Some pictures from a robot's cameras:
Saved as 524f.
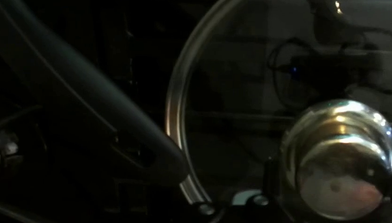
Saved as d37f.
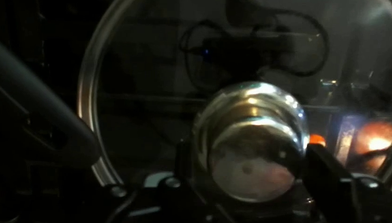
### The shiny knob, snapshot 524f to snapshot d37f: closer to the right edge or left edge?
Left edge

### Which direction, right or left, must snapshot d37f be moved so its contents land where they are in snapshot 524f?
Right

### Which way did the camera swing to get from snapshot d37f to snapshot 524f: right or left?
Left

